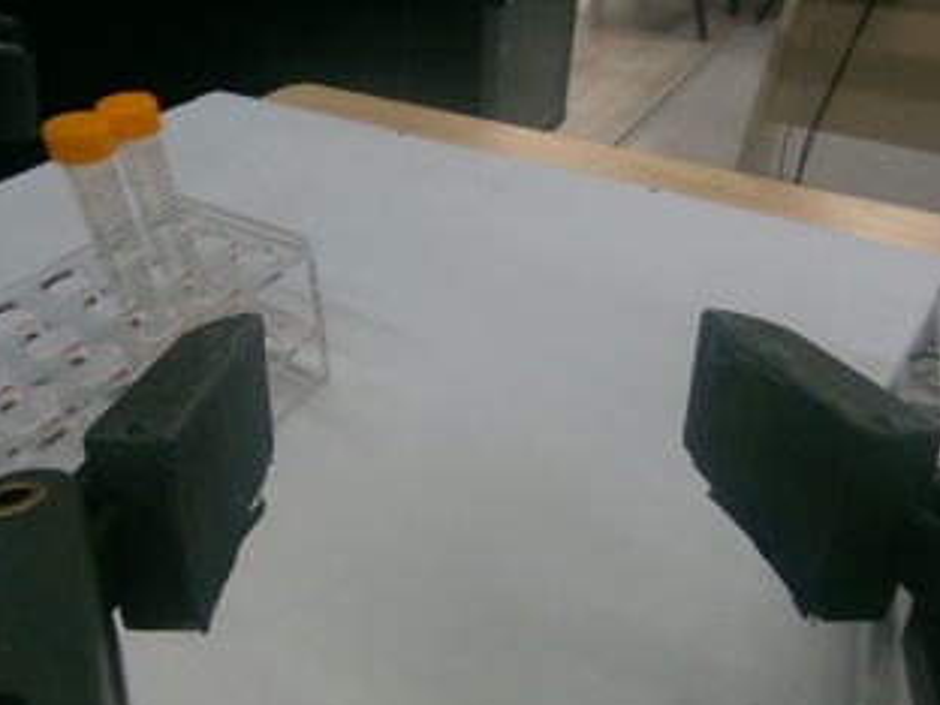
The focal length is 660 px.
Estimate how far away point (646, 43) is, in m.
3.016
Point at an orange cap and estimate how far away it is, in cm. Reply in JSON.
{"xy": [76, 131], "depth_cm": 21.8}
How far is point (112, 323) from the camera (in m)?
0.221
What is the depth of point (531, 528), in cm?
23.9
